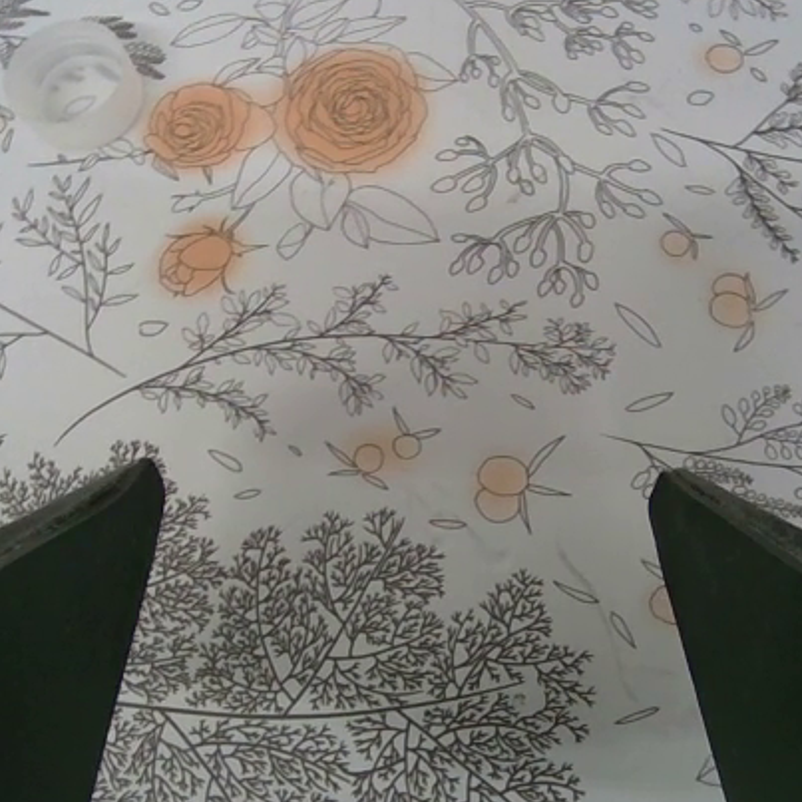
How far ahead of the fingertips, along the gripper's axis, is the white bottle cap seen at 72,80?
Something like 120 millimeters.
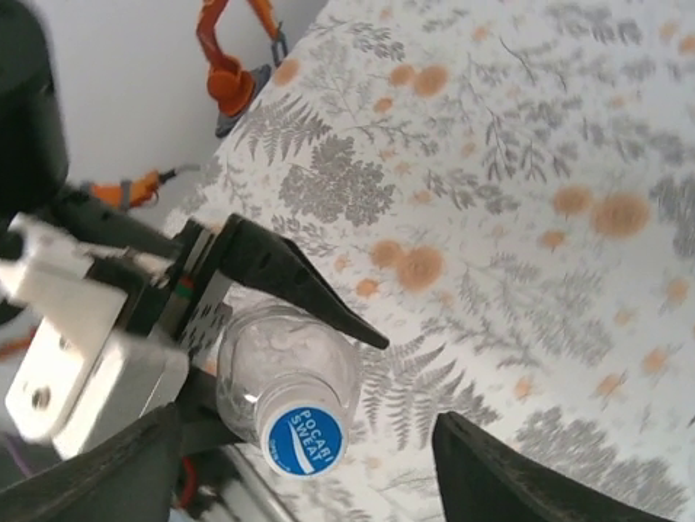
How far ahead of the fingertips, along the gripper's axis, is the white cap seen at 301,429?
Something like 19 millimeters.
